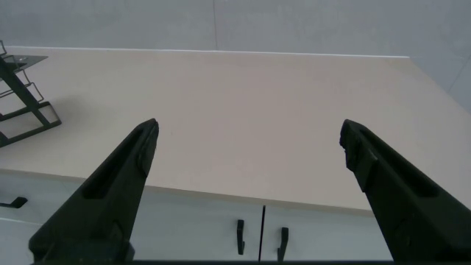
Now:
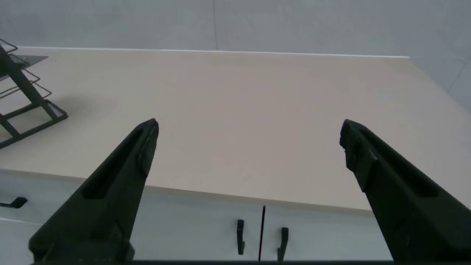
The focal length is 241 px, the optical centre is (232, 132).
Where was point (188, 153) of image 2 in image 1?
[187, 153]
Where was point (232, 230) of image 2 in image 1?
[232, 230]
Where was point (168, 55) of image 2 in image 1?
[167, 55]
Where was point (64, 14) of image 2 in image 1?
[63, 13]
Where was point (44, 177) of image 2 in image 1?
[44, 178]
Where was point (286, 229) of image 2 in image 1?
[286, 229]
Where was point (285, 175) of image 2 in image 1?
[285, 175]
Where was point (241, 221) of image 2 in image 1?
[241, 221]
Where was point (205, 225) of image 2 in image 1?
[205, 225]
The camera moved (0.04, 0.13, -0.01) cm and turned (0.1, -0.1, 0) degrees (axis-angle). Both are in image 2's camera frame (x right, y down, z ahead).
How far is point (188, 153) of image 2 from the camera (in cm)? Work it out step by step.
Same point in image 1: (187, 153)
Lens distortion: small
Corrected for the turn = (187, 153) rotated by (-0.1, 0.1, 0) degrees = (187, 153)
Parallax in x = 187 - 188 = -1 px, too small to triangulate
Estimated depth ~ 41.3 cm
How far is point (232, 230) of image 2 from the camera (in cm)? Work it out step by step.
Same point in image 1: (232, 230)
Lens distortion: small
Corrected for the turn = (232, 230) rotated by (-0.1, 0.1, 0) degrees = (232, 230)
Parallax in x = 232 - 232 = 0 px, too small to triangulate
Estimated depth ~ 43.3 cm
